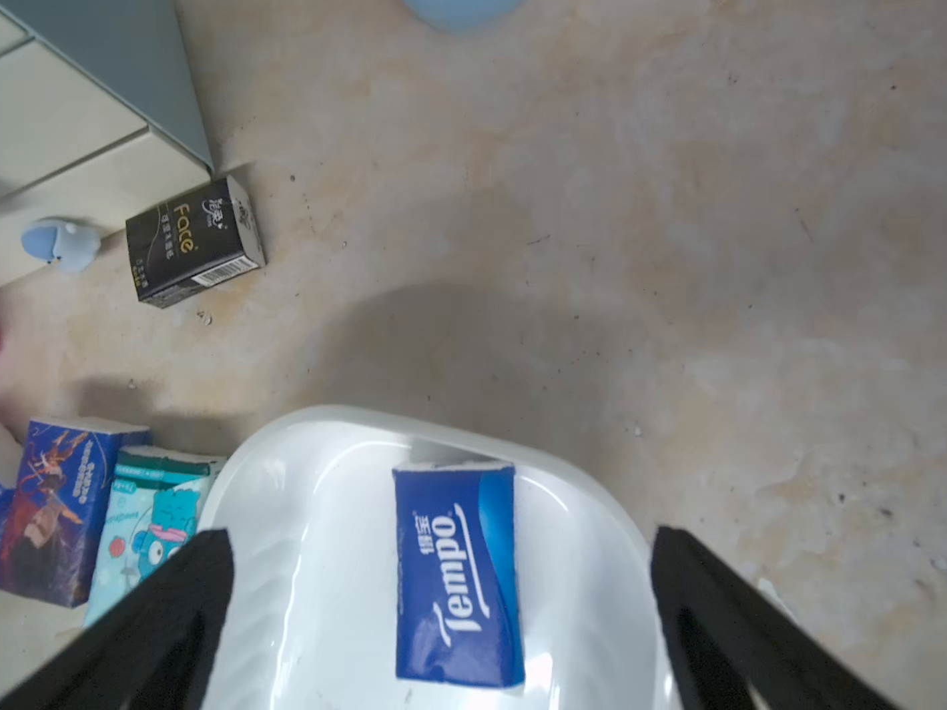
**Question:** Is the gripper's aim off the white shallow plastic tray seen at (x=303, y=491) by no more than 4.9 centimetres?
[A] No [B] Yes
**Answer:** A

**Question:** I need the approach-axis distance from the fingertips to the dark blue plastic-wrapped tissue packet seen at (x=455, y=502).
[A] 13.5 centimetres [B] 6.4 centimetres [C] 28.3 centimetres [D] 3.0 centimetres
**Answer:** B

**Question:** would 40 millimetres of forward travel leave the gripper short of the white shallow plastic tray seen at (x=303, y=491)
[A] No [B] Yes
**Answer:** B

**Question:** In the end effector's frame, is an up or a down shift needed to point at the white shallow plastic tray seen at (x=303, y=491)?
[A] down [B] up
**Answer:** A

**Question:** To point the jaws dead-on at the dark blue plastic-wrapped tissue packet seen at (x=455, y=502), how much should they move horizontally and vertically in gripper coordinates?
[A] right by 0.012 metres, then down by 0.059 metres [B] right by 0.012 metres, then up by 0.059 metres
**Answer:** A

